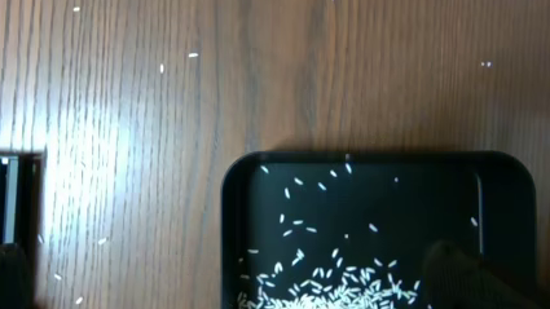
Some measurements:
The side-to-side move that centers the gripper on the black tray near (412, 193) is 12.7 cm right.
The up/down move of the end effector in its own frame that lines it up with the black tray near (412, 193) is 10.1 cm down.
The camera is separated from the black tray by 28.6 cm.
